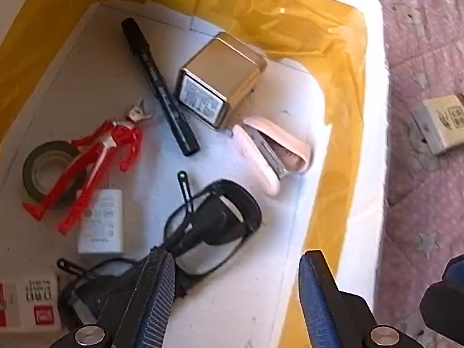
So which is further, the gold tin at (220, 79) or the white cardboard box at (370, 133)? gold tin
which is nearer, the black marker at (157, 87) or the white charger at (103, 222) white charger
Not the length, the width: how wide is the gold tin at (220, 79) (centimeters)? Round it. 5
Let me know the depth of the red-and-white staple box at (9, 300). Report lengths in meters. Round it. 0.21
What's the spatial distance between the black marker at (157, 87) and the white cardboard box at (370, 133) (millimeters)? 166
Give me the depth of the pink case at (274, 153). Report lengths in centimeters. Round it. 29
